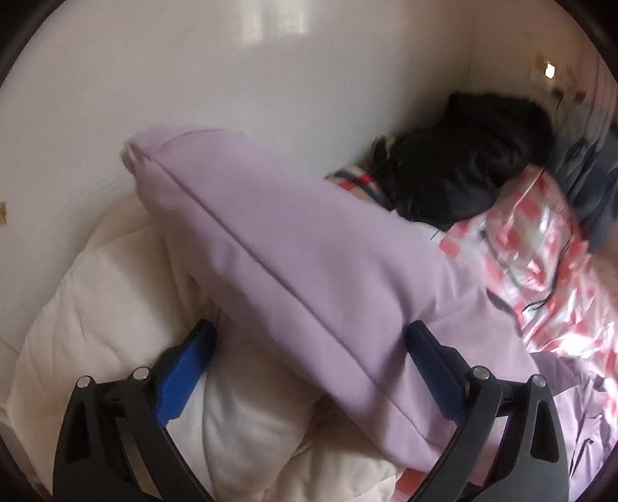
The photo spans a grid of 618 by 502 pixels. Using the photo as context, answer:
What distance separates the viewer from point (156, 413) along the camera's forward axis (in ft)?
0.169

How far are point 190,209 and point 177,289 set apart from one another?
0.043 meters

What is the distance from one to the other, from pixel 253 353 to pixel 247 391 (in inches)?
0.75

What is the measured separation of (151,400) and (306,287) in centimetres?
7.1

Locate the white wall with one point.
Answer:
(231, 77)

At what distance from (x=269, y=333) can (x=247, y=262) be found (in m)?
0.027

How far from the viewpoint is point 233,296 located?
0.088 m

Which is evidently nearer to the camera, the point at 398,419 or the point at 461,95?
the point at 398,419

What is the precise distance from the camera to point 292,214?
0.099m

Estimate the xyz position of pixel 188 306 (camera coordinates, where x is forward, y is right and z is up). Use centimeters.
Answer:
(10.5, -5.9, -2.2)

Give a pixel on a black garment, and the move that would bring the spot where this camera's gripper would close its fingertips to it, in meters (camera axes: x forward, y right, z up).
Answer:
(463, 162), offset (0.227, 0.293, 0.219)

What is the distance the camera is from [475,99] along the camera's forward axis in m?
0.442

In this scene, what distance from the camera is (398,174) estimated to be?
43.2 cm

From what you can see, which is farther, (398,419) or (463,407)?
(398,419)

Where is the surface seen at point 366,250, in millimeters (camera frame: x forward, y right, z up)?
(105, 26, 5)

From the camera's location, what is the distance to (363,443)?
91mm

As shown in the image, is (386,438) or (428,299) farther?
(428,299)

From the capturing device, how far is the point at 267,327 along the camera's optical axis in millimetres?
85

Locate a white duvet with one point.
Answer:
(115,309)

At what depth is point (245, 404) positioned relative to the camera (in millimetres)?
94

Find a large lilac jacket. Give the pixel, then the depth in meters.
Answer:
[293, 254], 0.093 meters
